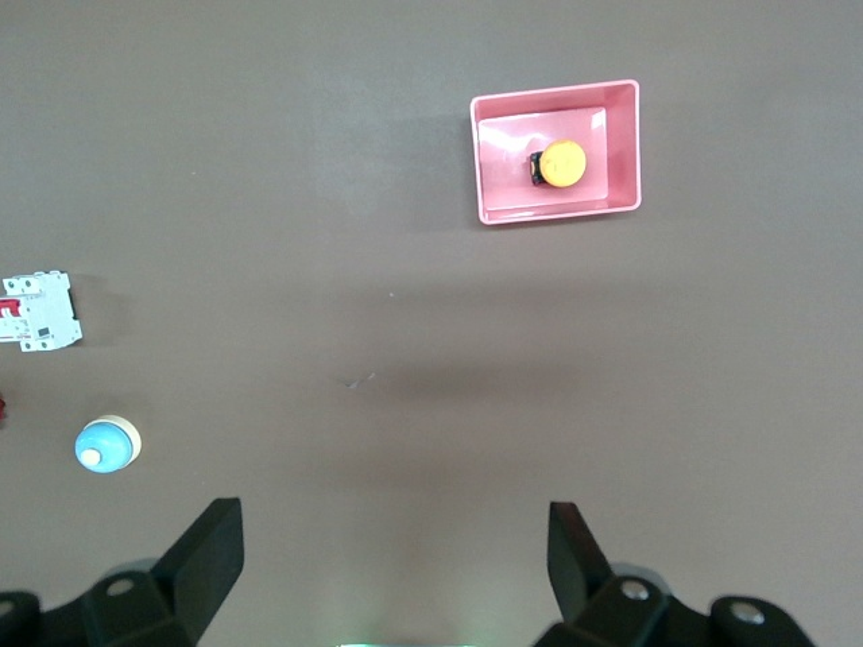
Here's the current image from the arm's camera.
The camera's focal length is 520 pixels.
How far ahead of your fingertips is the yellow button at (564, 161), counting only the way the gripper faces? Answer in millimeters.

The approach depth from the fingertips to the yellow button at (564, 161) is about 300 mm.

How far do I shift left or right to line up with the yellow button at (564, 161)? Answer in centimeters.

In the left-right direction, the yellow button at (564, 161) is displaced from the claw by 12.4 cm right.

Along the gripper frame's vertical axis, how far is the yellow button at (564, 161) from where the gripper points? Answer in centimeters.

The up/down move of the end effector in its own frame that lines it up with the yellow button at (564, 161) is 16.6 cm up.

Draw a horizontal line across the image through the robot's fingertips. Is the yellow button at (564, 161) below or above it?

The yellow button at (564, 161) appears above the robot's fingertips in the image.

